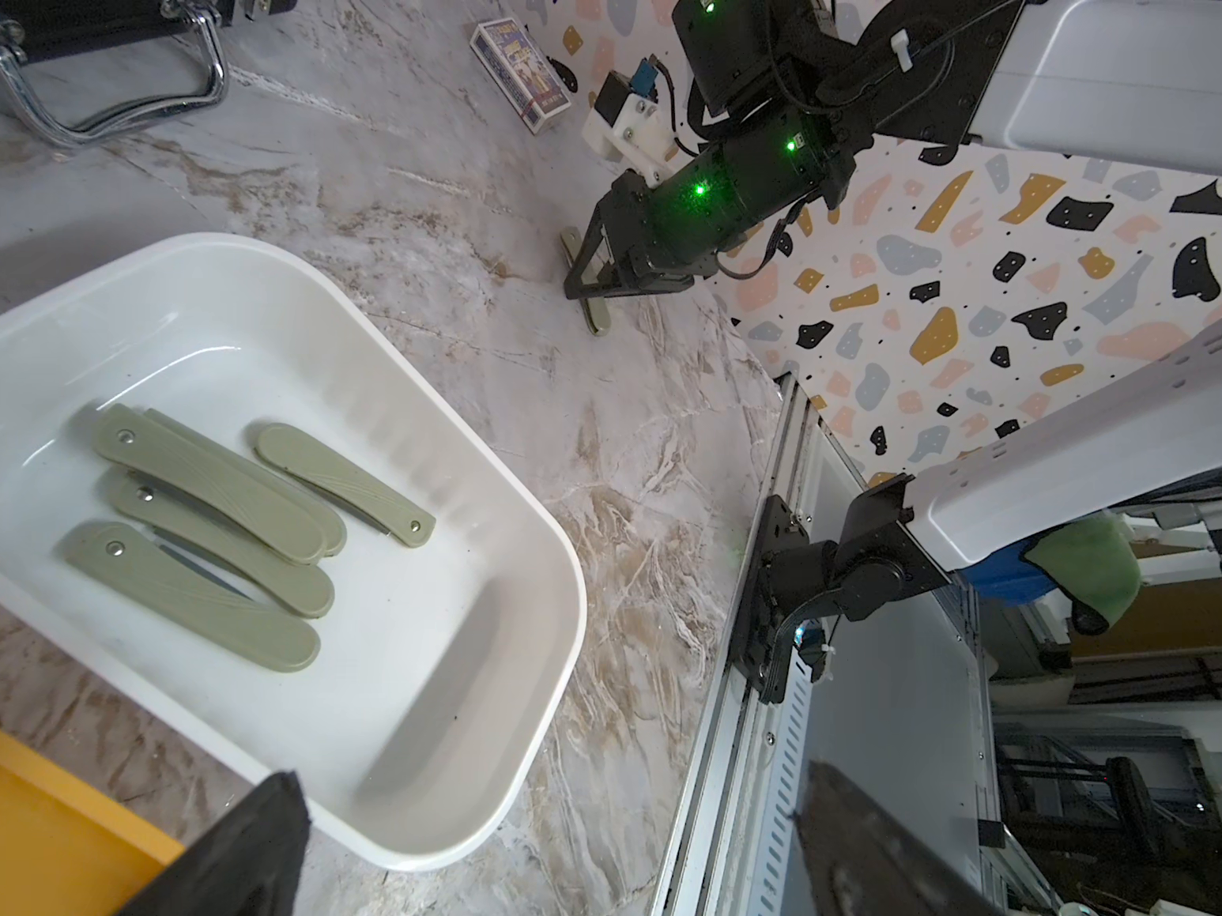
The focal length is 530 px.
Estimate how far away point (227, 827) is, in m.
0.079
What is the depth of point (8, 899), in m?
0.173
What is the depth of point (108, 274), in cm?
18.9
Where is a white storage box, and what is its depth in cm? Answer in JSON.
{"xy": [211, 330], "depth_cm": 24.6}
